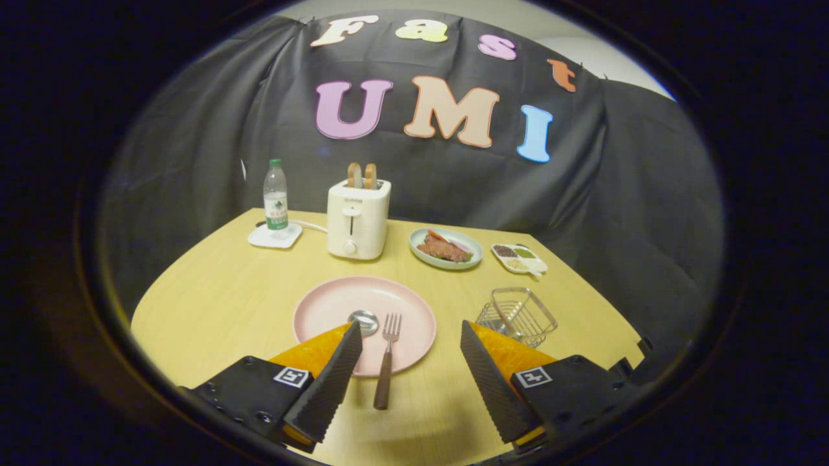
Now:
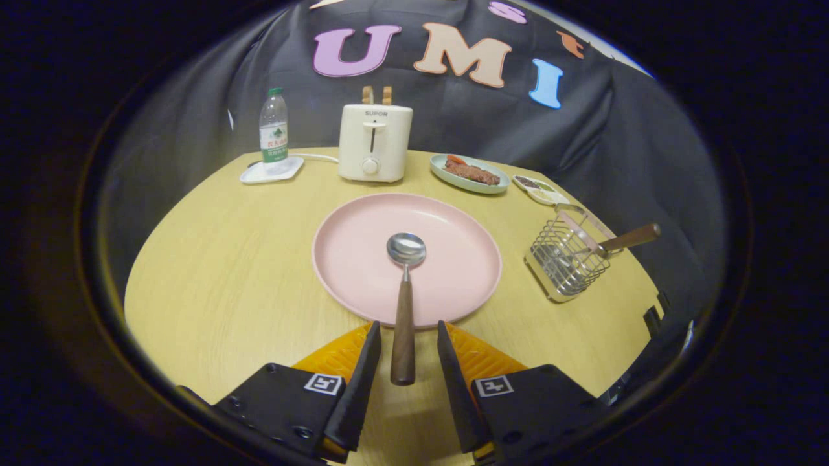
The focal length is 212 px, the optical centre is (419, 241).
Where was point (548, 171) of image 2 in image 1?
[538, 231]
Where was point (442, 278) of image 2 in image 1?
[387, 349]
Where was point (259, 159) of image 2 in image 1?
[265, 220]
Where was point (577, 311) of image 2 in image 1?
hidden
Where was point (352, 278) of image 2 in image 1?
hidden
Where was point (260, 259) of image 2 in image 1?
[259, 316]
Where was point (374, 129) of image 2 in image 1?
[352, 216]
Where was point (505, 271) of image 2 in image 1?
[447, 345]
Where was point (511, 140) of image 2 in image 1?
[499, 203]
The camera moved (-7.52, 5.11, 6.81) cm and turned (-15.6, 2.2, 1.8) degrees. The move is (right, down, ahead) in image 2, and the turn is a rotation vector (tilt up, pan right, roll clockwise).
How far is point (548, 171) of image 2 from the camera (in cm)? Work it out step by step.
Same point in image 1: (538, 231)
Lens distortion: too large to triangulate
Estimated depth ≈ 81.5 cm
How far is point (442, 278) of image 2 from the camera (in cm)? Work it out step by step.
Same point in image 1: (387, 349)
Lens distortion: too large to triangulate
Estimated depth ≈ 22.0 cm
